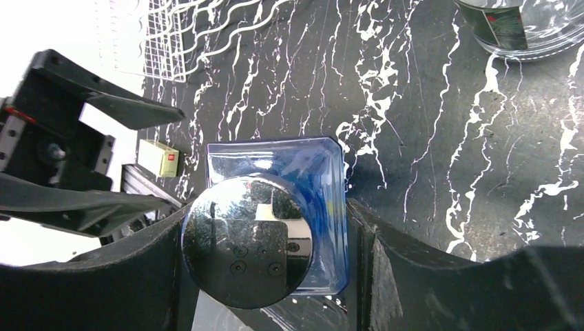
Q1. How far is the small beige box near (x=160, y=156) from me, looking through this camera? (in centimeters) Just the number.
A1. 57.8

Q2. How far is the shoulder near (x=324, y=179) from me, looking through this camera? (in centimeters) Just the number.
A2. 11.5

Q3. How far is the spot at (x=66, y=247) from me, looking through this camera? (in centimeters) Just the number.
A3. 71.7

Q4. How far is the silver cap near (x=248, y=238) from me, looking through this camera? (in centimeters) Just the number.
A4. 9.6

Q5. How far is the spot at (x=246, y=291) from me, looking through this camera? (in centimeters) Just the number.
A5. 9.6

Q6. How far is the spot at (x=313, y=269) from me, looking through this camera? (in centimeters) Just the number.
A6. 11.6

